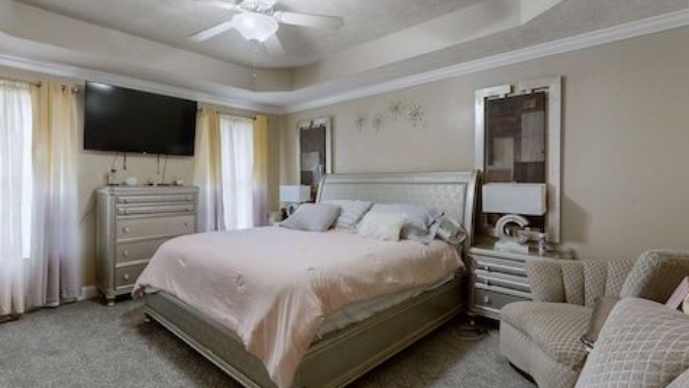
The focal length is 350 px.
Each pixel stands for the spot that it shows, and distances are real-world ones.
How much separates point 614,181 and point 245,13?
3273 millimetres

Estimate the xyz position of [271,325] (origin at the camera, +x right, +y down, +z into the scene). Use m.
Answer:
(-0.43, 0.74, 1.96)

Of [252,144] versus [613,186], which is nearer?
[613,186]

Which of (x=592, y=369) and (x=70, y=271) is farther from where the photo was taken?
(x=70, y=271)

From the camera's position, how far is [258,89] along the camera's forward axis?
4.70m

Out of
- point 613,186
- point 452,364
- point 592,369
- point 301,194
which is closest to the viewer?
point 592,369

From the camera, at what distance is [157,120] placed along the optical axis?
4.19 metres

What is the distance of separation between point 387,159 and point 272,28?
2410 millimetres

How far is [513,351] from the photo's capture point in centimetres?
262

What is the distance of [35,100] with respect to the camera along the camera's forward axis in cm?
326

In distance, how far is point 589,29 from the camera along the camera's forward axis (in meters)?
3.15

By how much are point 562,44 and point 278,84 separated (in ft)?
10.6

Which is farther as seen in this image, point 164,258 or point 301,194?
point 301,194

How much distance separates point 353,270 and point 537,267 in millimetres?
1410

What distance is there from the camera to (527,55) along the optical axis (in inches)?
140

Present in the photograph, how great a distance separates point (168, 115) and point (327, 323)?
358 cm

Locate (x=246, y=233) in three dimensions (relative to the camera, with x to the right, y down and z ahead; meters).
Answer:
(-0.99, 0.39, 3.39)

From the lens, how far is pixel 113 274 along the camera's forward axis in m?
3.56

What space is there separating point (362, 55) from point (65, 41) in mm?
3032

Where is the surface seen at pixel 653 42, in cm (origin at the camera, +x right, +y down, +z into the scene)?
(239, -120, 302)

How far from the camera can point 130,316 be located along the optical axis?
10.8ft

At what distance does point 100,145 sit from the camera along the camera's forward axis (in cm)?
375

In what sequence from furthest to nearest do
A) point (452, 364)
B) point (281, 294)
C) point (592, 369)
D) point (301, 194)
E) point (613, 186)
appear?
point (301, 194) > point (613, 186) > point (452, 364) > point (281, 294) > point (592, 369)
